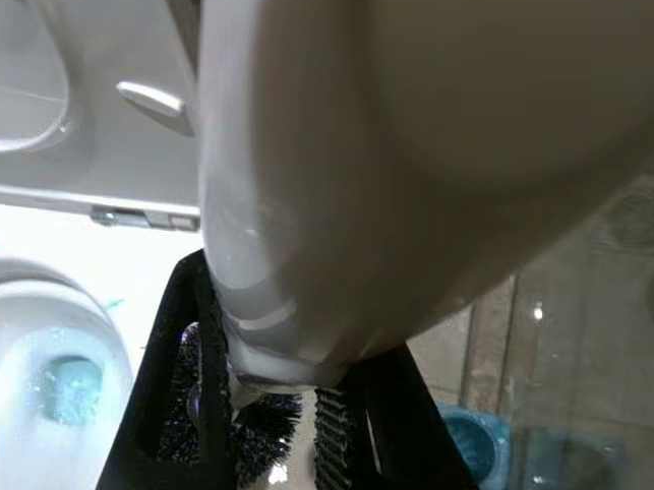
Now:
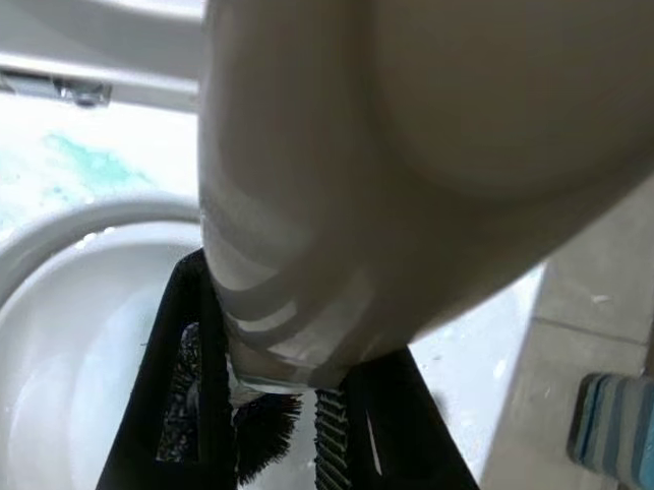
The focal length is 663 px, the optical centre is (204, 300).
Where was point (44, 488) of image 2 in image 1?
out of view
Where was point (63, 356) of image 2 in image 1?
out of view
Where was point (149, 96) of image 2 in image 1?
out of view
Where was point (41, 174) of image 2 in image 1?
out of view
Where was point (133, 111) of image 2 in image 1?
out of view
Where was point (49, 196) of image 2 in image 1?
out of view
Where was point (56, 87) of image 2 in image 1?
out of view
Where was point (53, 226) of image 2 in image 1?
out of view
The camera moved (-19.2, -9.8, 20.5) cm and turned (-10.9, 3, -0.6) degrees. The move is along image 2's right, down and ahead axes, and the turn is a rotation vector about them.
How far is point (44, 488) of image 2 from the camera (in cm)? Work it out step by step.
Match in image 1: out of view, so can't triangulate
Depth by eye ~ 53.1 cm
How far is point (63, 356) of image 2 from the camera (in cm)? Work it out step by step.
Match in image 1: out of view, so can't triangulate
Depth by eye ~ 53.2 cm
